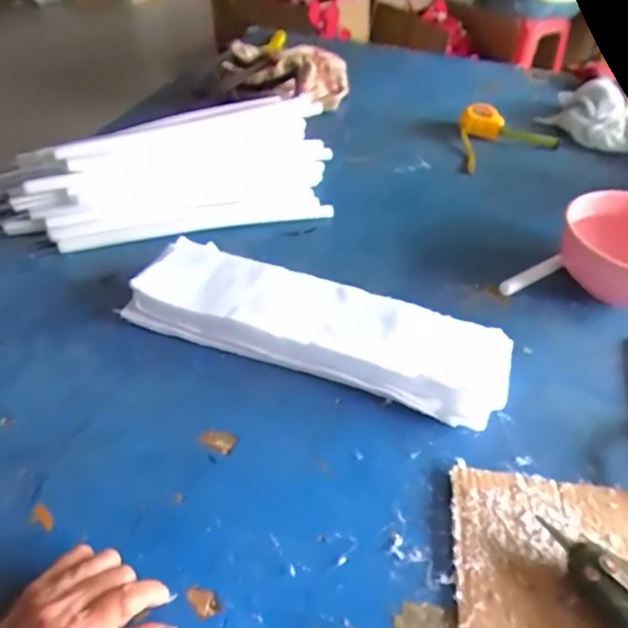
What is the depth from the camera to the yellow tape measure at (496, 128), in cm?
75.7
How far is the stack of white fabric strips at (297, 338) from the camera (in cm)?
48.5
